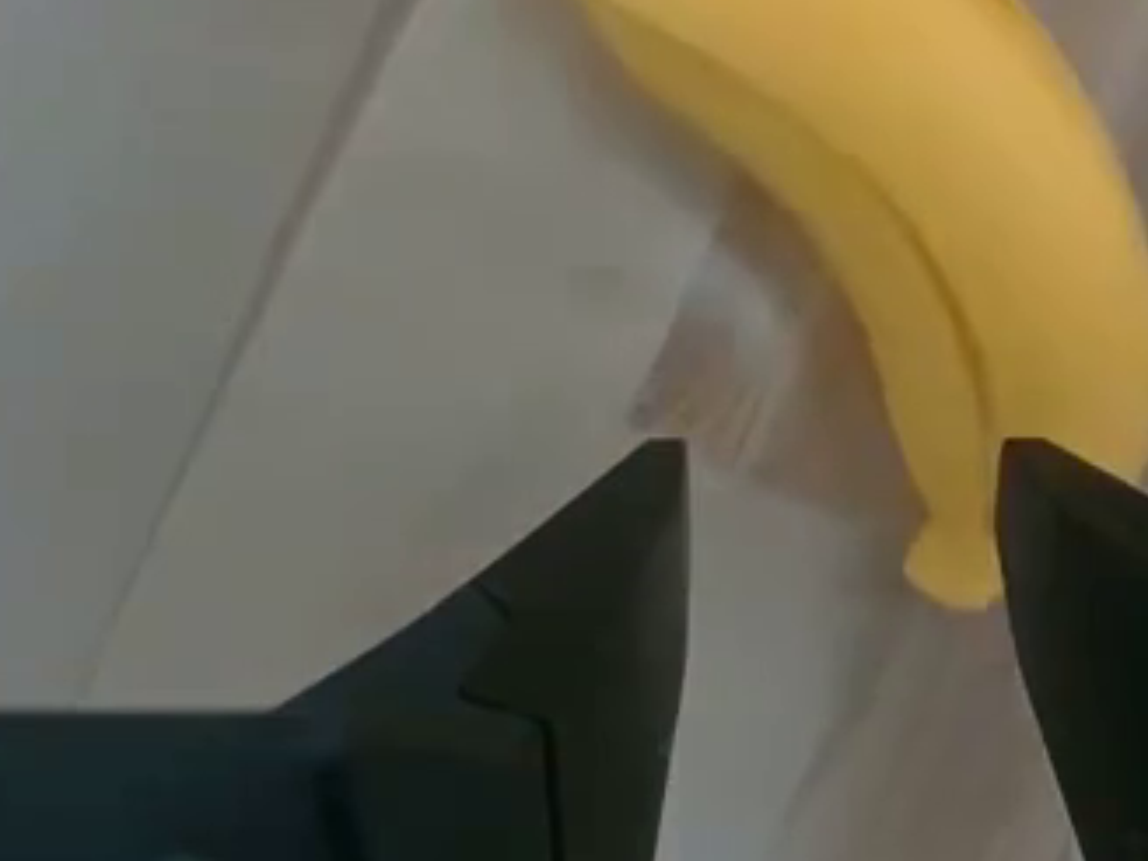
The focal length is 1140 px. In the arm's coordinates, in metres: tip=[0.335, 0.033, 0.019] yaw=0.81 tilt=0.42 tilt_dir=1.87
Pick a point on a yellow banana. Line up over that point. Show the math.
Yellow banana: pixel (894, 141)
Where the gripper would land: (766, 445)
Gap right in the picture: about 0.006 m
Gap up in the picture: about 0.035 m
Picture right, in the arm's axes = (cos(yaw), sin(yaw)) = (cos(0.81), sin(0.81)) = (0.689, 0.724)
Picture up, in the arm's axes = (-sin(yaw), cos(yaw)) = (-0.724, 0.689)
Move = gap right * picture right + gap up * picture up = 0.006 * (0.689, 0.724) + 0.035 * (-0.724, 0.689) = (-0.021, 0.028) m
Target = tip + move = (0.335, 0.033) + (-0.021, 0.028) = (0.314, 0.061) m
Length of the move = sqrt((-0.021)^2 + 0.028^2) = 0.035 m
Lined up before moving (within 0.02 m)? 0.035 >= 0.02, so no
